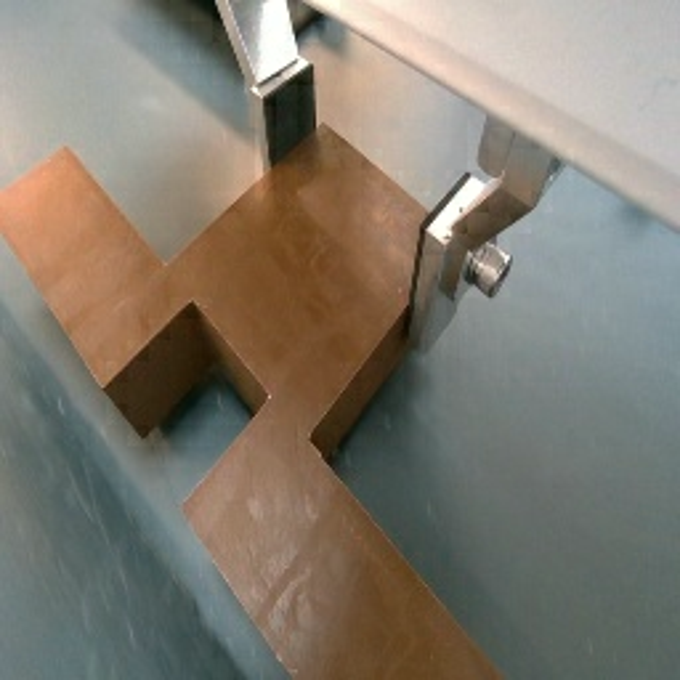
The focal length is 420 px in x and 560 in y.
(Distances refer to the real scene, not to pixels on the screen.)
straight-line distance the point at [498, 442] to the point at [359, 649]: 0.078 m
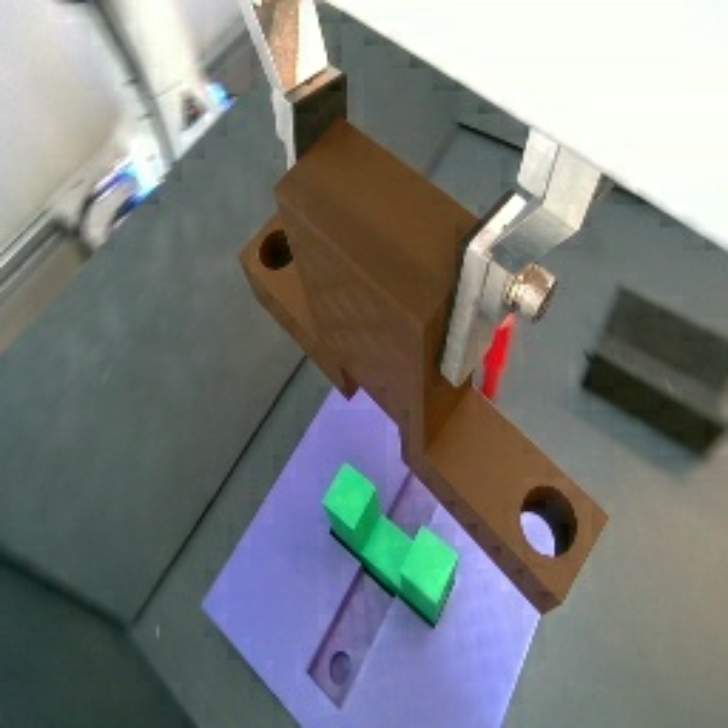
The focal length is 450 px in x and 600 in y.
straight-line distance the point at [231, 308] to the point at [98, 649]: 0.264 m
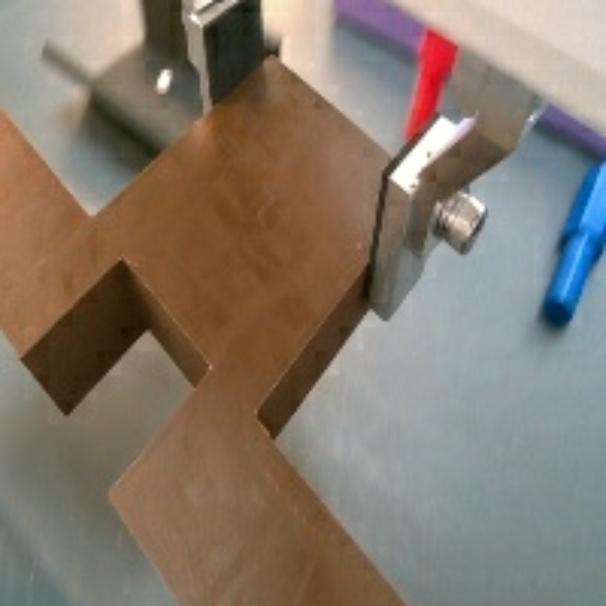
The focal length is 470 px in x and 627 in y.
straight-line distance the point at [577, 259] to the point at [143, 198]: 0.234 m
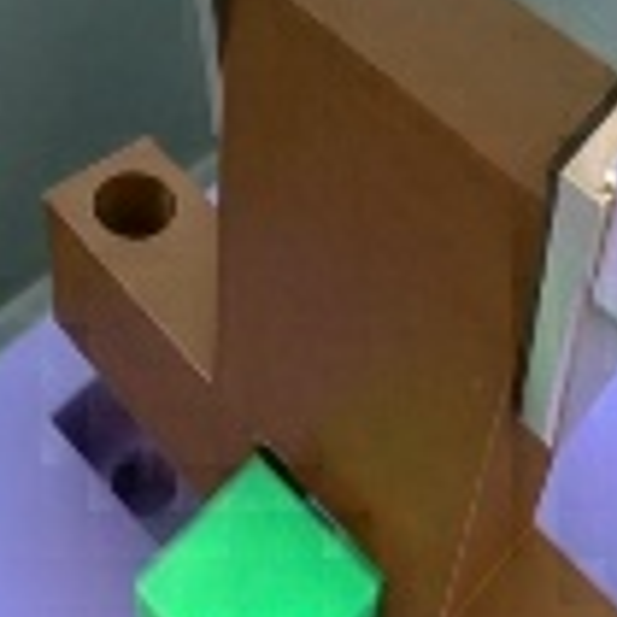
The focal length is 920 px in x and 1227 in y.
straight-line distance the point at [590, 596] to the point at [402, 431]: 0.050 m
